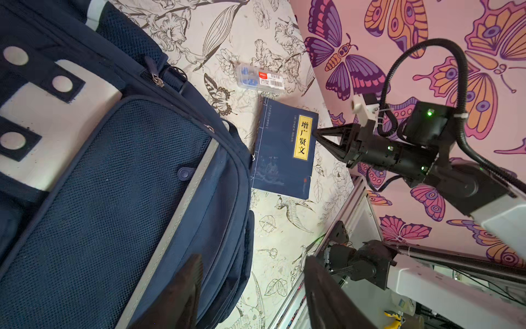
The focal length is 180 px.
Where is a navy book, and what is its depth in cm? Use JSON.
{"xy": [285, 142], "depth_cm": 41.1}
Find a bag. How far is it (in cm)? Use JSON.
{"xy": [125, 162], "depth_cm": 19.0}
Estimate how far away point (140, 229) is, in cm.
20.0
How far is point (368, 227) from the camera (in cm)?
66.2
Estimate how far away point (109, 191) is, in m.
0.184
